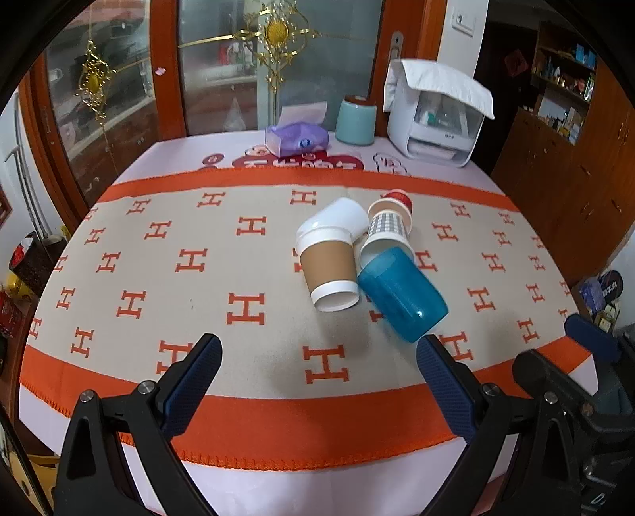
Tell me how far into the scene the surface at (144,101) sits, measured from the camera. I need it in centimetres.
It's about 123.3 centimetres away.
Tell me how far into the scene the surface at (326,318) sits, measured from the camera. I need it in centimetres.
It's about 28.5 centimetres away.
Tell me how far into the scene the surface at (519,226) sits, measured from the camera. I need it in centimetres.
It's about 47.2 centimetres away.
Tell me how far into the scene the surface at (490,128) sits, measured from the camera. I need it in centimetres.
It's about 160.2 centimetres away.
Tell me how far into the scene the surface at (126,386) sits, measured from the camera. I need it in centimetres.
It's about 19.7 centimetres away.
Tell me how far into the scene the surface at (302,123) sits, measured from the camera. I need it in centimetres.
It's about 51.3 centimetres away.
